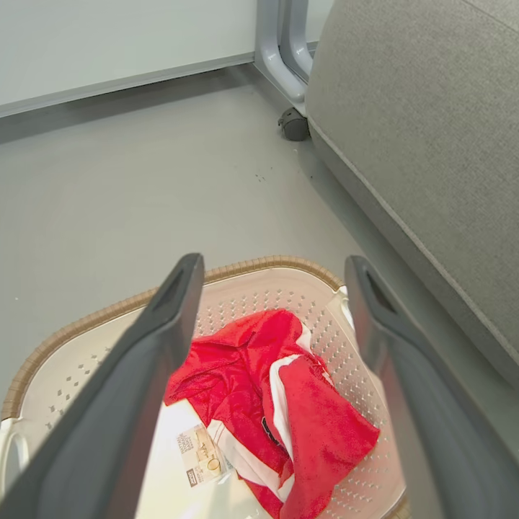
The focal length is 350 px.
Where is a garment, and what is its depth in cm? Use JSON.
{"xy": [293, 437], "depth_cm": 30.4}
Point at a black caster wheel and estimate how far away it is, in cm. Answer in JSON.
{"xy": [293, 123], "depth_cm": 64.7}
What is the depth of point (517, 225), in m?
0.301
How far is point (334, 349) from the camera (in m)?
0.369
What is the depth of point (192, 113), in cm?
69.3
